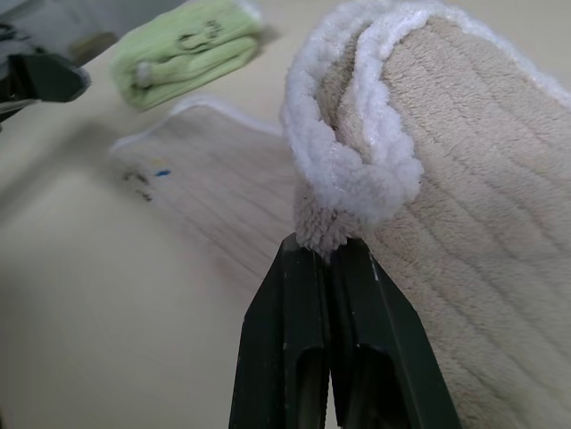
Please report the distance between the lens and point 46,162. Approximately 14.3 inches.
Is point 385,34 farther from the camera than point 395,197? Yes.
What's the z-distance of point 177,140 from the camera? Approximately 12.1 inches.
is point 348,277 further away than 5 inches from cam No.
Roughly how far is point 385,34 from point 46,162 in the actual scene? Approximately 14.9 inches.
For this image, determine the depth of point 348,289. Approximately 2.6 inches.
Guess how far point 313,239 is from the lens. Approximately 2.9 inches.
what's the real distance point 348,277 to point 177,140 Approximately 10.7 inches.
